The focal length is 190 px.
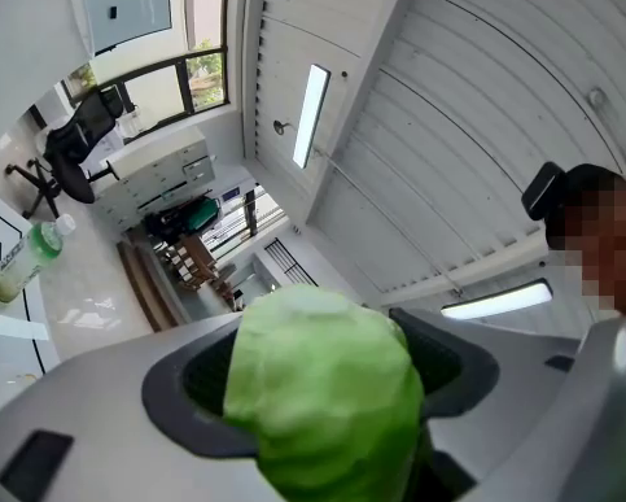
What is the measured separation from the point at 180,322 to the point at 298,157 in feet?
8.91

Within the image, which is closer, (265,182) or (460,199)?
(460,199)

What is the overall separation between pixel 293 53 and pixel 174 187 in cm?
247.9

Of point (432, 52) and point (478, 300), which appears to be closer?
point (432, 52)

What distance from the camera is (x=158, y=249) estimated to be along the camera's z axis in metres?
3.25

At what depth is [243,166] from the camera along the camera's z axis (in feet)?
12.53

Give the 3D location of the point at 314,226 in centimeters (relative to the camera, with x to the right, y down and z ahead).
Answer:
(2.3, -44.7, 354.8)

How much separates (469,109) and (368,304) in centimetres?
308.4

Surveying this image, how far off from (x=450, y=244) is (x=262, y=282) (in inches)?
300.40

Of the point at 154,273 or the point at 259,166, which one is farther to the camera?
the point at 259,166

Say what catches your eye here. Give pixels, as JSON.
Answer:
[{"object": "vegetable", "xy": [323, 406]}]

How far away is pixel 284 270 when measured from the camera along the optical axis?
24.512ft

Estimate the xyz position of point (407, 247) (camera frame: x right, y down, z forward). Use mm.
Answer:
(1151, -25, 2249)

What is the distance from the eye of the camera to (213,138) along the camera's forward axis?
2.77 m

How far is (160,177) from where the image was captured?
2.19 metres

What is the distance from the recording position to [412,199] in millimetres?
1778

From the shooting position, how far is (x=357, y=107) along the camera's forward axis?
4.724 feet

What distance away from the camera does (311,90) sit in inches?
53.33
